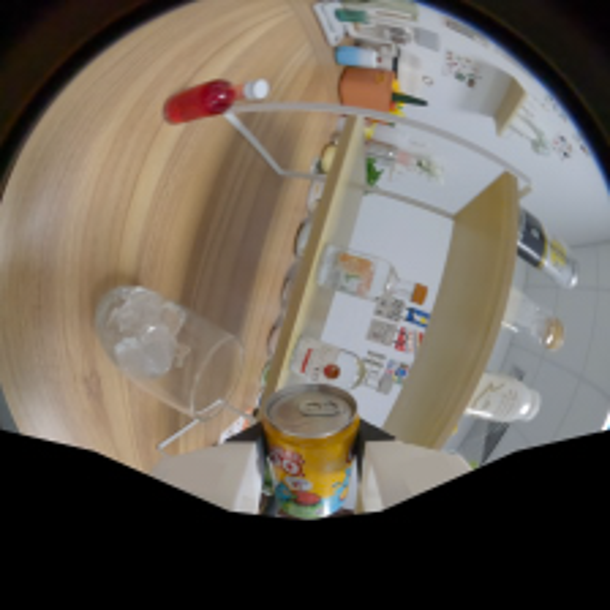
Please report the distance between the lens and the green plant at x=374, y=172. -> 47 inches.
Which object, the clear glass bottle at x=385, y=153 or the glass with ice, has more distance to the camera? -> The clear glass bottle.
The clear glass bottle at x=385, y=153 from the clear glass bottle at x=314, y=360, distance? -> 24 inches.
